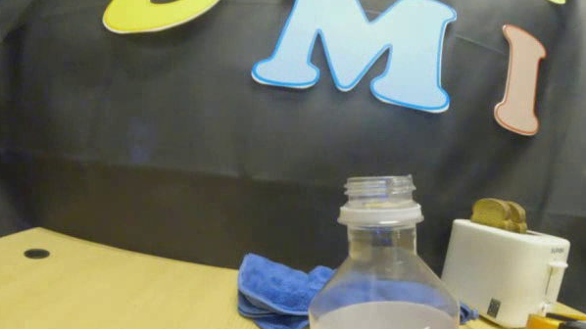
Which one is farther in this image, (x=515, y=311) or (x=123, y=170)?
(x=123, y=170)

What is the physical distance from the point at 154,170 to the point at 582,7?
4.257 feet

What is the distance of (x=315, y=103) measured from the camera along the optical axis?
524 millimetres

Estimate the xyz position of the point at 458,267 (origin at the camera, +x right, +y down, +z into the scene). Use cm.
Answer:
(27.7, 19.9, 45.2)

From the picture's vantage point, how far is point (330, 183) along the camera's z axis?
1.655 feet

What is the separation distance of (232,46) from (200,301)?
49.3cm

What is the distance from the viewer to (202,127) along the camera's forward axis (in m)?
0.55

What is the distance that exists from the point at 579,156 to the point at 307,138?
25.47 inches

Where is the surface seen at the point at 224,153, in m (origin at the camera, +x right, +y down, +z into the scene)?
(-0.118, -0.024, 0.534)

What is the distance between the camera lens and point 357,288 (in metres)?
0.10

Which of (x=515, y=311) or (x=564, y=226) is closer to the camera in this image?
(x=515, y=311)

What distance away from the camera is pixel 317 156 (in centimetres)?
51.3

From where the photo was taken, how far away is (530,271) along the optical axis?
12.53 inches

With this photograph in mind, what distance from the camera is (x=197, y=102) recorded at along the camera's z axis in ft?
1.82

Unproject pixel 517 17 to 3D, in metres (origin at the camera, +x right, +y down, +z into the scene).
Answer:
(0.505, -0.454, 0.551)

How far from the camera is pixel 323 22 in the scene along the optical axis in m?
0.54

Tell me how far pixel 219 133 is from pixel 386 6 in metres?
0.42

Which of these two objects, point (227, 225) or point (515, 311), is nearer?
point (515, 311)

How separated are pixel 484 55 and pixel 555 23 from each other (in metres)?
0.39

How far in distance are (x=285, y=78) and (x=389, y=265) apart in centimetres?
48.1

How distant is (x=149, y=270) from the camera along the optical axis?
477 mm
